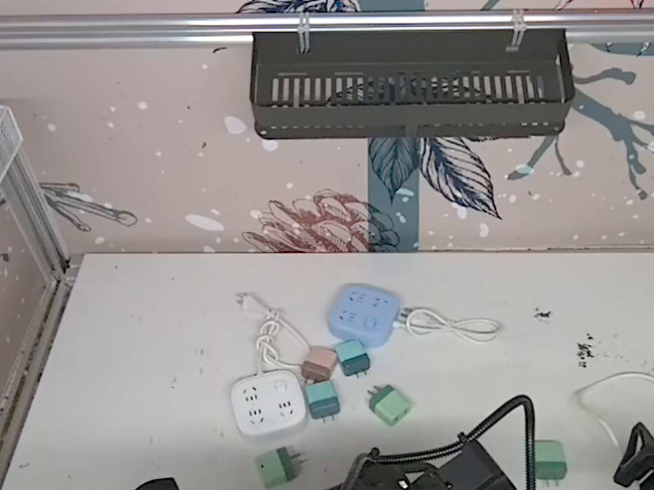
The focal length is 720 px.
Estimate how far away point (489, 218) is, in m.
1.231
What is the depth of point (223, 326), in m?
1.144
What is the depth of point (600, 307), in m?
1.158
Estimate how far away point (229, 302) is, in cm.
118.3
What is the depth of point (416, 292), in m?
1.196
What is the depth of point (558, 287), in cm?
118.0
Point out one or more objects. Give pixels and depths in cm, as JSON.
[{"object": "teal plug adapter", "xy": [324, 401], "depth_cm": 102.4}, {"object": "pink plug adapter", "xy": [321, 359], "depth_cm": 108.0}]
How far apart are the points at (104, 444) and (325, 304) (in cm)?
39.1
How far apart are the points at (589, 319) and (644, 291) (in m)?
0.125
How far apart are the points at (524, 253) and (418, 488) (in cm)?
69.2
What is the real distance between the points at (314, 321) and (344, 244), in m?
0.193
